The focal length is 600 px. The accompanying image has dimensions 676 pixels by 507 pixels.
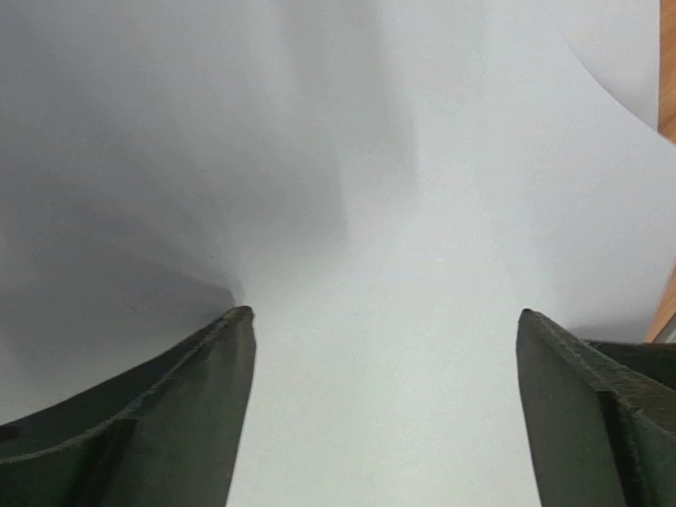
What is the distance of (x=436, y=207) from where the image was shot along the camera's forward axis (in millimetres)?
193

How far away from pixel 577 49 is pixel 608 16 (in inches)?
0.92

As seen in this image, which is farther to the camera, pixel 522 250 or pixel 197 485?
pixel 522 250

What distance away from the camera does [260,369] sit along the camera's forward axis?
0.17 meters

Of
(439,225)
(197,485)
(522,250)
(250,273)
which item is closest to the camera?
(197,485)

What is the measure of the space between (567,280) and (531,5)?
162 mm

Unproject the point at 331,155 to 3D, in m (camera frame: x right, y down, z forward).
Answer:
(-0.001, -0.025, 0.151)

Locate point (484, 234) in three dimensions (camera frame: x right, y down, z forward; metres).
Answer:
(0.055, -0.007, 0.222)

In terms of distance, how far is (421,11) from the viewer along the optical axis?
15.0cm

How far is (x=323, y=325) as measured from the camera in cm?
17.8

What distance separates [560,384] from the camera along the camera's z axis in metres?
0.11

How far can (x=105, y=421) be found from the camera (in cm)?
8.1

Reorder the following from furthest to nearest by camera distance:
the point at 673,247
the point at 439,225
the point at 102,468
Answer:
the point at 673,247 → the point at 439,225 → the point at 102,468

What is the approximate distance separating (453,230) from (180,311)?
0.10m

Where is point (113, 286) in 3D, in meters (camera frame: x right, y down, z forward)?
(-0.045, 0.007, 0.125)

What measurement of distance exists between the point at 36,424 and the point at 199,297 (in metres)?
0.06

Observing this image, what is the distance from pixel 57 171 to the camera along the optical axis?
0.353ft

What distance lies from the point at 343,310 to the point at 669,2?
0.21m

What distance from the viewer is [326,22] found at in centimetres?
13.2

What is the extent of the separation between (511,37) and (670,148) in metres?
0.21

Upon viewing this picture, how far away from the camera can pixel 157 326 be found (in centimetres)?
13.7

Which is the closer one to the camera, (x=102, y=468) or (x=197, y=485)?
(x=102, y=468)

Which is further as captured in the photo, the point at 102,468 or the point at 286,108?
the point at 286,108
